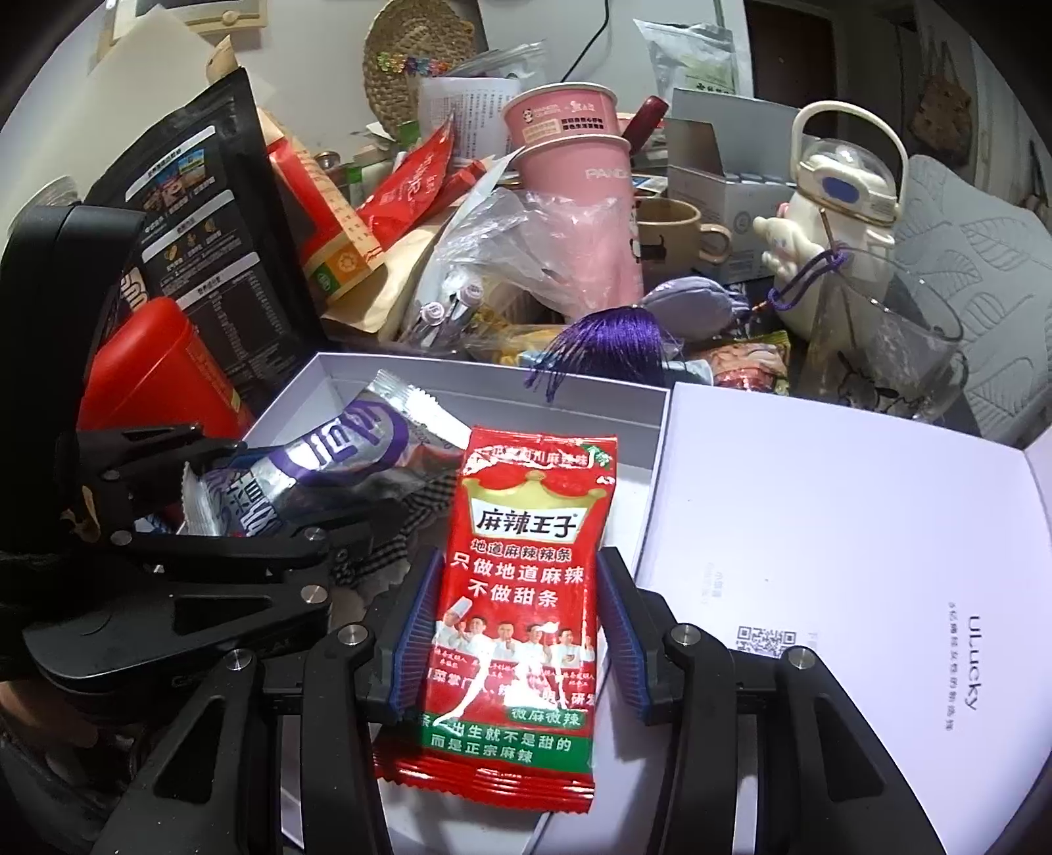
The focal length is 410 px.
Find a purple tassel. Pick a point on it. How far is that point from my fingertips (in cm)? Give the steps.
Where the fingertips would meet: at (520, 560), depth ≈ 12.9 cm
Purple tassel: at (619, 342), depth ≈ 17.8 cm
Ahead = object depth − fingertip depth = 17.8 − 12.9 = 4.9 cm
Right of the fingertips ≈ 4.6 cm
Down from the fingertips ≈ -8.5 cm
Distance = √(ahead² + right² + down²) = √(4.9² + 4.6² + (-8.5)²) = 10.8 cm
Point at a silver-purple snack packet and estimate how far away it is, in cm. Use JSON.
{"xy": [392, 440], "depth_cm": 13.9}
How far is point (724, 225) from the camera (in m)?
0.277
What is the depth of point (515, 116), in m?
0.208
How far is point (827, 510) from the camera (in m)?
0.107
